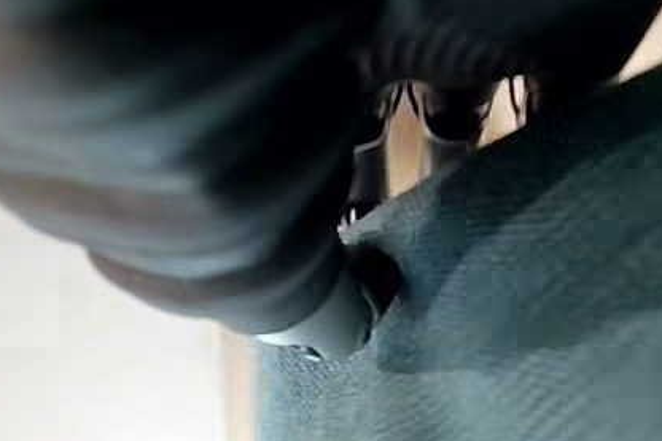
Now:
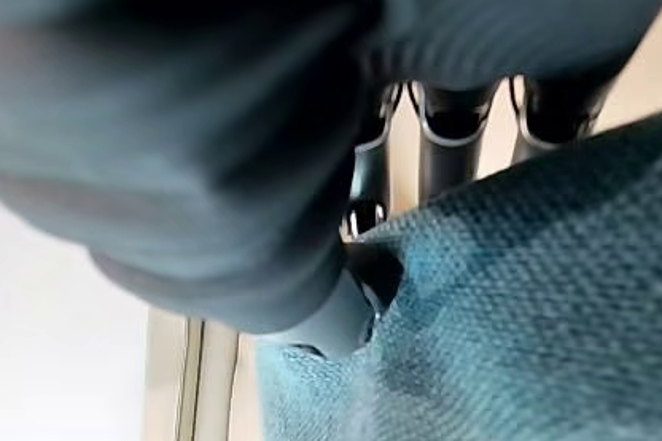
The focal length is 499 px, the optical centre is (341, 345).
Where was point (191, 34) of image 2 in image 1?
on the gripper
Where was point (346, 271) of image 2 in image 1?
on the gripper
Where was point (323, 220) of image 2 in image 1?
on the gripper
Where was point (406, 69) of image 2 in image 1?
on the gripper
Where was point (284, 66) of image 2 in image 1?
on the gripper
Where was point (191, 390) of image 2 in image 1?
hidden
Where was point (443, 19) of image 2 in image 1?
on the gripper
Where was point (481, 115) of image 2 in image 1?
on the gripper
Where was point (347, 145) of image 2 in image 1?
on the gripper
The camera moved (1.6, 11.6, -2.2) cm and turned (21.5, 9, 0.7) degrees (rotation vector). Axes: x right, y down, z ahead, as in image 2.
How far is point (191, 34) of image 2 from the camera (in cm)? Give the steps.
Match in image 1: it moves with the camera, so can't triangulate
Depth ≈ 4.6 cm
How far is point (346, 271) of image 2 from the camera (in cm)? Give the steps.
Match in image 1: it moves with the camera, so can't triangulate
Depth ≈ 9.6 cm
